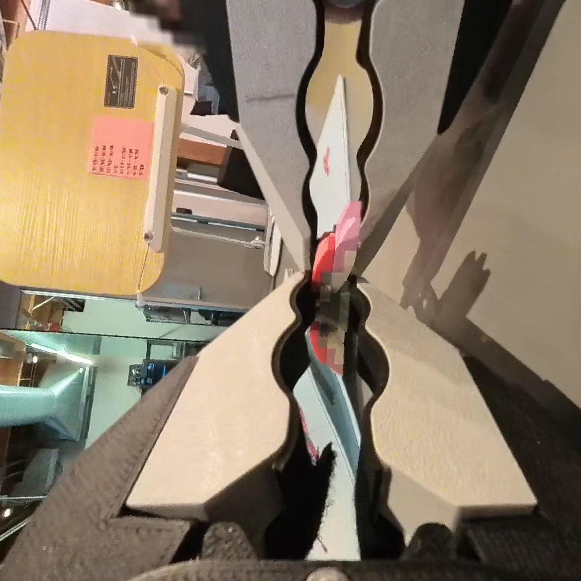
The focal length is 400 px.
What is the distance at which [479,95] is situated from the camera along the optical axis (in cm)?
14.4

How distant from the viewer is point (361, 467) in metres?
0.189

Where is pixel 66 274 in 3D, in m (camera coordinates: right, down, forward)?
(-0.288, -0.017, 0.568)

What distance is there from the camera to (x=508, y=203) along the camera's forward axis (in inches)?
4.76

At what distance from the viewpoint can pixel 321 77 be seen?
16.41 inches

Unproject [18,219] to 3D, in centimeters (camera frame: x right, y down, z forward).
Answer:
(-35.1, -9.0, 58.1)

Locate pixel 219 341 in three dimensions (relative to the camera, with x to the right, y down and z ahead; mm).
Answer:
(-17, 13, 102)

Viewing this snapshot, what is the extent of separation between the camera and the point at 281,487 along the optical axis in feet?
0.225

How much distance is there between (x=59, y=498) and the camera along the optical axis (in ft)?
0.220

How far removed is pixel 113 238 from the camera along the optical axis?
0.567 m

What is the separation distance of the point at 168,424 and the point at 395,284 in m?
0.138

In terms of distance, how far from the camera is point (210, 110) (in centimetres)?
303.2

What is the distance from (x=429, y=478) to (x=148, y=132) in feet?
1.977

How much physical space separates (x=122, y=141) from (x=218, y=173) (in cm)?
266.2

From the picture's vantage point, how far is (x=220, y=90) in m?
0.130
